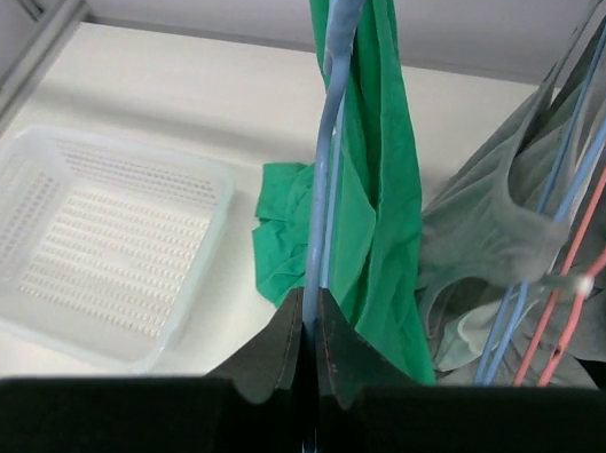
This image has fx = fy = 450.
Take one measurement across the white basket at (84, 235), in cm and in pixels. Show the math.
Physical span ≈ 26.6 cm
Edge pixels: (39, 342), (115, 139)
Span in pixels = sqrt((115 - 39)^2 + (342 - 139)^2) = 217 px
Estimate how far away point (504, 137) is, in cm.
43.9
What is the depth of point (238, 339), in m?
0.559
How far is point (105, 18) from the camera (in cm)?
86.9
